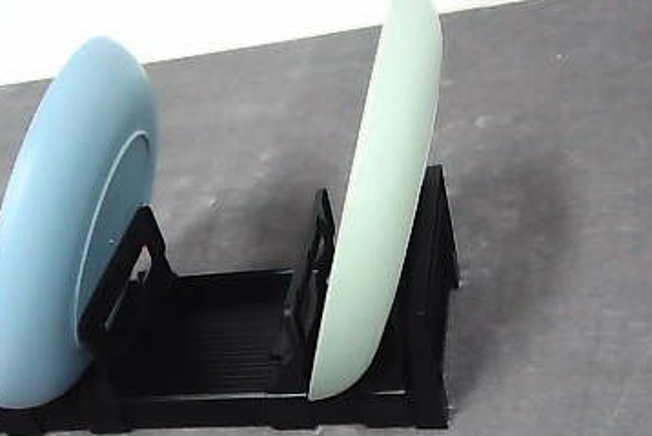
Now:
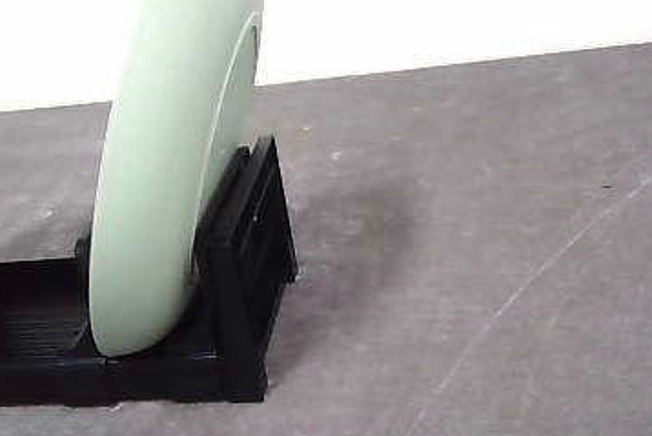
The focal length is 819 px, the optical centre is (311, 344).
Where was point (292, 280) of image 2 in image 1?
[456, 286]
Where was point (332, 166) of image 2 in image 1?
[478, 137]
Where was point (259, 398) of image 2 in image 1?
[443, 425]
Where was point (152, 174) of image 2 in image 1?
[368, 286]
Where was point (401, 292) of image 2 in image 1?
[564, 303]
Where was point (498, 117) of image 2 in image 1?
[647, 68]
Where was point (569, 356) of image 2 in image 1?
out of view
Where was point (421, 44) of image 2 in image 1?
out of view
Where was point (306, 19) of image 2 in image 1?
out of view
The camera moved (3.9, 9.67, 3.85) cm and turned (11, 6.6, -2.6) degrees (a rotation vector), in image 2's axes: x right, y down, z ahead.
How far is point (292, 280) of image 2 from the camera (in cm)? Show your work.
Same point in image 1: (456, 286)
Lens distortion: small
With the camera's turn undone = (456, 286) rotated by (-11, -6.6, 2.6) degrees = (359, 448)
Shift in y = 448 - 280 = 168 px
Pixels from centre = 448 - 344 = 104 px
Depth = (focal length * move down - pixels from centre * move ahead) / shift = (819 * 9.67 - 104 * 3.85) / 168 = (7919.73 - 400.4) / 168 = 7519.33 / 168 = 44.8 cm
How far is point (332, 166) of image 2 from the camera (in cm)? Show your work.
Same point in image 1: (478, 137)
Lens distortion: small
With the camera's turn undone = (478, 137) rotated by (-11, -6.6, 2.6) degrees = (383, 306)
Shift in y = 306 - 166 = 140 px
Pixels from centre = 306 - 344 = -38 px
Depth = (focal length * move down - pixels from centre * move ahead) / shift = (819 * 9.67 - (-38) * 3.85) / 140 = (7919.73 - (-146.3)) / 140 = 8066.03 / 140 = 57.6 cm
